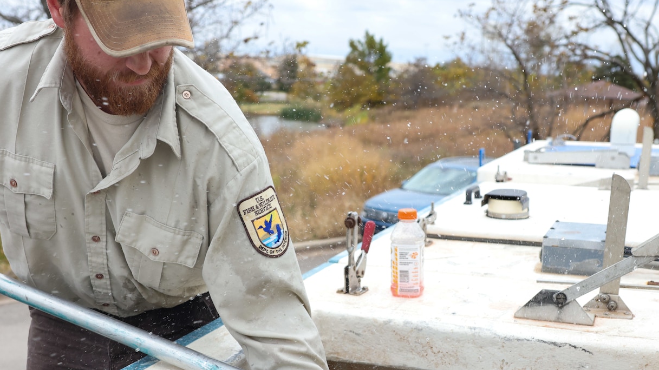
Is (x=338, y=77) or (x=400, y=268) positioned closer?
(x=400, y=268)

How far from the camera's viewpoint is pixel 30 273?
224cm

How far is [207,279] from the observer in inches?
77.5

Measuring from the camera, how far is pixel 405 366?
2.25 m

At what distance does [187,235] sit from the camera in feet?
6.71

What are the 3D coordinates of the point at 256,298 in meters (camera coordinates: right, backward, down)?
(-0.19, -1.91, 0.30)

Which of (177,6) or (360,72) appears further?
(360,72)

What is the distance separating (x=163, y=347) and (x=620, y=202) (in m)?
1.35

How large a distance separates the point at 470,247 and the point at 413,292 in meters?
0.87

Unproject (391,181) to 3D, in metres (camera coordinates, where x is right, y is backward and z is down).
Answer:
(1.26, -14.98, -0.07)

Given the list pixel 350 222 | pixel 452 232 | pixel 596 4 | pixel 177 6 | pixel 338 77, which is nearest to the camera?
pixel 177 6

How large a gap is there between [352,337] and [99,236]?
2.67 ft

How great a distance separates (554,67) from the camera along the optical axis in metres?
16.6

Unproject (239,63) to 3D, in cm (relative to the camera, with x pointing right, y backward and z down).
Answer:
(-113, -945, -154)

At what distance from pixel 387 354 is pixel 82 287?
36.9 inches

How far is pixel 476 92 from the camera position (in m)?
18.5

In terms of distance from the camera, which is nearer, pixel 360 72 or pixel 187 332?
pixel 187 332

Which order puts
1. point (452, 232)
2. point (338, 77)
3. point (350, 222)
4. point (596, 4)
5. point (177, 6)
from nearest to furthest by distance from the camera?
point (177, 6) → point (350, 222) → point (452, 232) → point (596, 4) → point (338, 77)

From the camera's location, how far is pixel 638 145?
22.2ft

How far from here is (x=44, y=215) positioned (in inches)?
84.1

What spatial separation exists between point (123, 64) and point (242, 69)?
770 centimetres

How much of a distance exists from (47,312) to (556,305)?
1.48 metres

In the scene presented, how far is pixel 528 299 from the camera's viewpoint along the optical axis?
7.81ft
